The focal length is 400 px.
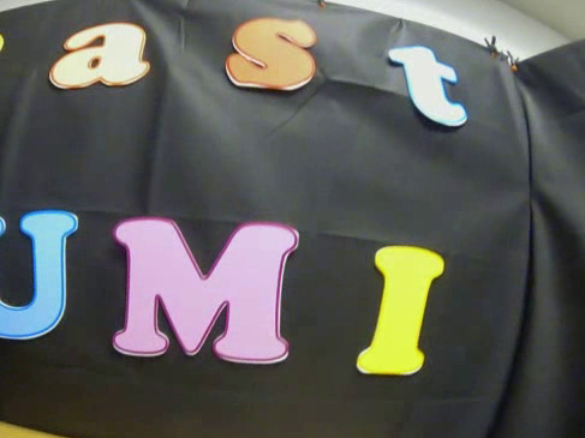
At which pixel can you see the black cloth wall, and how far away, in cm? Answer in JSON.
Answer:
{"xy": [233, 165], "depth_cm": 79.5}

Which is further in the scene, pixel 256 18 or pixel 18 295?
pixel 256 18

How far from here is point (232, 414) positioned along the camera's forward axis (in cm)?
74.3

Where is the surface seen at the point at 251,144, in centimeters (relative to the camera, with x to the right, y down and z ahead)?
(-8.1, -18.4, 81.7)

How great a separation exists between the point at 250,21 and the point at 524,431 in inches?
51.97

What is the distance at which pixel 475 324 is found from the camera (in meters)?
0.816

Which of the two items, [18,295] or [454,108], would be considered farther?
[454,108]

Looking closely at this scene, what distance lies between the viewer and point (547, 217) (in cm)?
84.7

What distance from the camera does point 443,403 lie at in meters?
0.786

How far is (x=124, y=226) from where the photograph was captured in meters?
0.745

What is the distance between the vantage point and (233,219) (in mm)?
781

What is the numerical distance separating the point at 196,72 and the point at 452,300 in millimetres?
817

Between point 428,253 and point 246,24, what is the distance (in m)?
0.759

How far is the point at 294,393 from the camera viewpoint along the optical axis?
29.84 inches

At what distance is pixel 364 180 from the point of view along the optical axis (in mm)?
833

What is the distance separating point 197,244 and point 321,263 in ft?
0.847

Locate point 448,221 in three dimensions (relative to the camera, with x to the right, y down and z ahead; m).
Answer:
(0.360, -0.010, 0.843)
